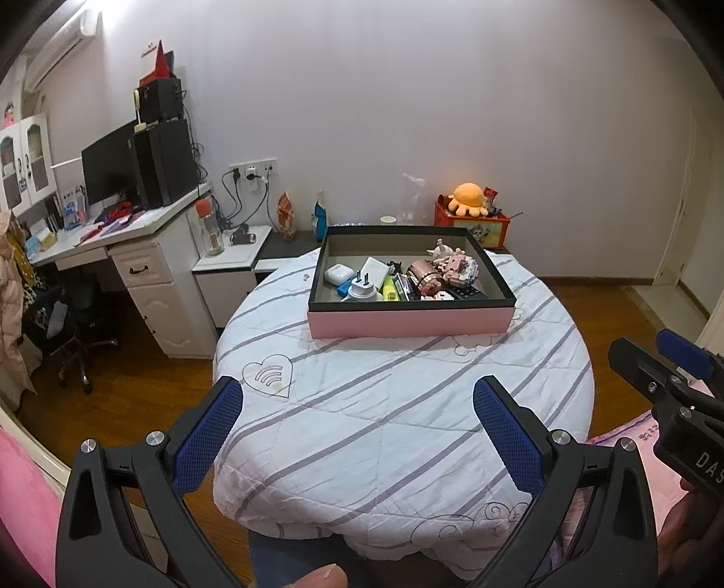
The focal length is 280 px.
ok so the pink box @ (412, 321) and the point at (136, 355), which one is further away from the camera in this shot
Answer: the point at (136, 355)
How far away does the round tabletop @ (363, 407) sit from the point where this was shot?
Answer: 11.2 inches
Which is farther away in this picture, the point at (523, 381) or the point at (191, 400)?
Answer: the point at (191, 400)
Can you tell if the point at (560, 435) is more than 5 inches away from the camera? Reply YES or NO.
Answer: NO
